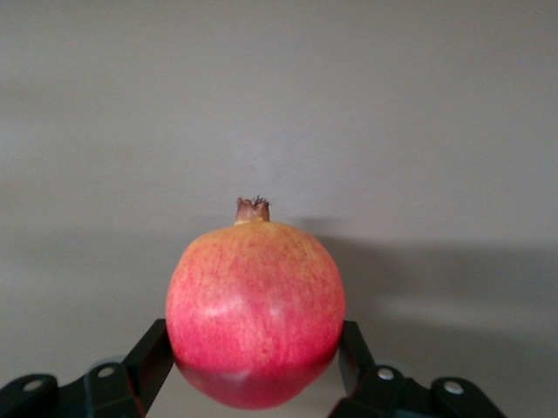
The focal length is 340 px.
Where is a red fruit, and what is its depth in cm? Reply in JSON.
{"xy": [256, 296], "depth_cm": 11.5}
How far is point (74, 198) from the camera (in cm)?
26.9
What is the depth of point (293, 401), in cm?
22.4
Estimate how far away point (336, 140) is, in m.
0.220
